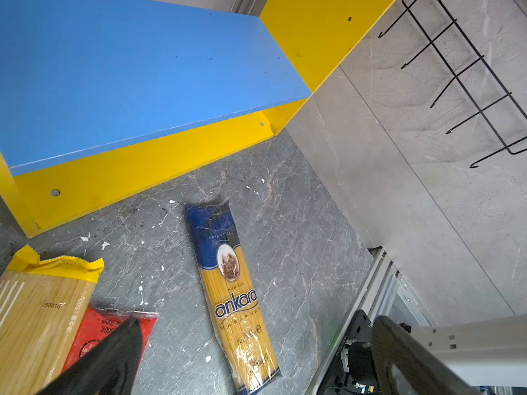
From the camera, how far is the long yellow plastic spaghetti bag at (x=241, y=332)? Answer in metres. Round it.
0.34 m
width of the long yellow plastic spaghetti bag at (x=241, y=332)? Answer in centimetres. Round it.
7 cm
